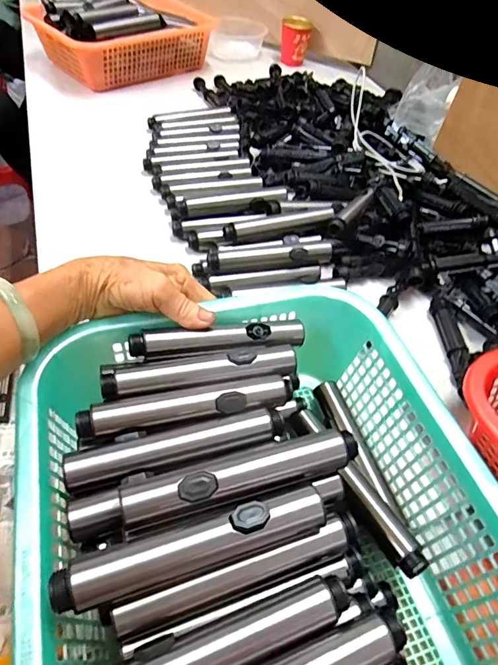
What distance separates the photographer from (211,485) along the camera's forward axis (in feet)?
0.84

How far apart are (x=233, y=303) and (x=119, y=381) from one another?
126mm

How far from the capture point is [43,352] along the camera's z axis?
32.8 cm

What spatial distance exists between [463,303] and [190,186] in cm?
40.8

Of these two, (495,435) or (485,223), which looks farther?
(485,223)

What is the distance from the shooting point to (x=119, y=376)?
32.1cm

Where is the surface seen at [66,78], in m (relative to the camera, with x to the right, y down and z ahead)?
(-0.369, -0.513, 0.882)

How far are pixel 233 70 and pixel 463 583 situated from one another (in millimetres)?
1132

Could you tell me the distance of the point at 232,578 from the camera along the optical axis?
25.3 cm

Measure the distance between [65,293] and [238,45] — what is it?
1.00 m

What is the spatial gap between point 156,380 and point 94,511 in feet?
0.33

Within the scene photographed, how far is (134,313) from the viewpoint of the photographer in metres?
0.36

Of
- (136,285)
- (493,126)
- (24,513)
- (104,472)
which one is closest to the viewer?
(24,513)

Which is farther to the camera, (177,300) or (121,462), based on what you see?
(177,300)

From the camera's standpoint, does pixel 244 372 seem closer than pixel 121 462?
No

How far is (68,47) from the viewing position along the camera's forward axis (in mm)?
831

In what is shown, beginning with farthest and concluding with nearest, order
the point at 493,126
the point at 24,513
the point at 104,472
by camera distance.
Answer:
the point at 493,126
the point at 104,472
the point at 24,513

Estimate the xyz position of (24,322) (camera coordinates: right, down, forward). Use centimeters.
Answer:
(-15.2, -0.7, 29.6)

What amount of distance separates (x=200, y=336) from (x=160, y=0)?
3.612 ft

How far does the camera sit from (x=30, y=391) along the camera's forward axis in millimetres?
313

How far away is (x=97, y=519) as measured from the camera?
26.9 centimetres

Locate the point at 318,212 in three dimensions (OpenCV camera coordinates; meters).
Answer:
(0.091, -0.158, 0.577)

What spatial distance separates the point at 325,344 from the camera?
0.43 m
